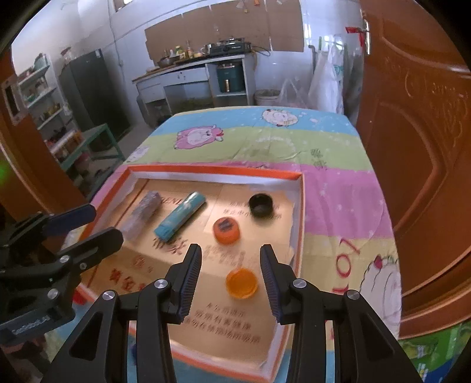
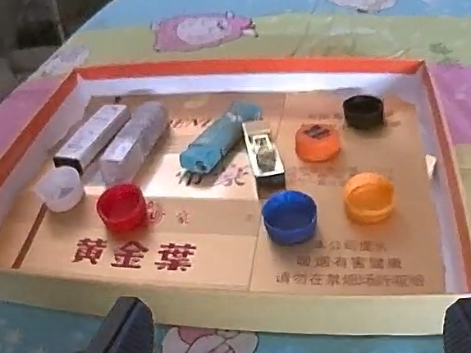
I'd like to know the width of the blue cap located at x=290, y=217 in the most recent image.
0.031 m.
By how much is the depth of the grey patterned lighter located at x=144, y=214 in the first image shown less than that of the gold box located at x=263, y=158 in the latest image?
0.076 m.
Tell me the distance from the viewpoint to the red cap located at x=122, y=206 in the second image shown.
0.296 m.
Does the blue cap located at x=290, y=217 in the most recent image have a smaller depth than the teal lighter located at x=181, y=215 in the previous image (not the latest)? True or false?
False.
